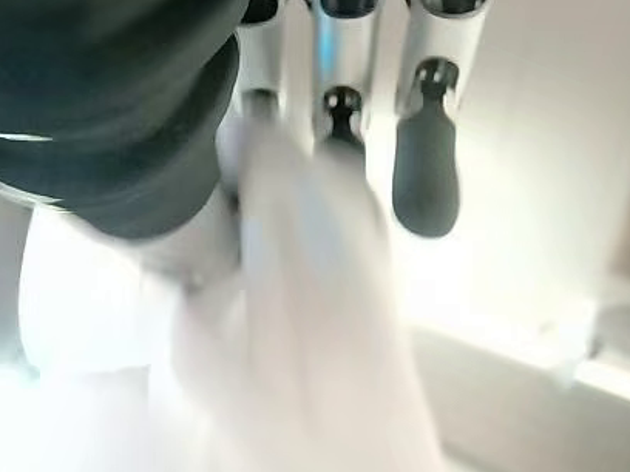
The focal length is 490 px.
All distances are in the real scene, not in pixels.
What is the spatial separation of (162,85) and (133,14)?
0.047ft

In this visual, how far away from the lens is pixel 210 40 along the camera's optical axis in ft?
0.27

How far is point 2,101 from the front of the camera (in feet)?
0.19

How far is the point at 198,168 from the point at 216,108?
0.01m

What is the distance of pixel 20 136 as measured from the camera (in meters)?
0.06

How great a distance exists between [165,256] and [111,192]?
47 millimetres

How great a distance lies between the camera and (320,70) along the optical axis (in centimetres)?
15.1

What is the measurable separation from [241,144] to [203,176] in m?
0.03

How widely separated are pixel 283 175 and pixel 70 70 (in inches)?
2.79

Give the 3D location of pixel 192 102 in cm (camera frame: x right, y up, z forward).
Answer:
(-2.4, 2.6, 9.2)

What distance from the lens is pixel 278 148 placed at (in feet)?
0.44

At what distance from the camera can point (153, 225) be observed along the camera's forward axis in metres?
0.10

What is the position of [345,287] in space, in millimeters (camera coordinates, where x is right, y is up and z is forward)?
(7, -13, 122)

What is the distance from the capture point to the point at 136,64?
6.9 centimetres

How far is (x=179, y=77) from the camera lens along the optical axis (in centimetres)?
7.9

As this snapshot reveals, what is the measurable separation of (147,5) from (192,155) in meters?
0.04

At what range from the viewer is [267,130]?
0.14m

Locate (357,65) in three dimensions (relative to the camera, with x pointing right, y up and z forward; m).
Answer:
(0.013, 0.052, 0.150)
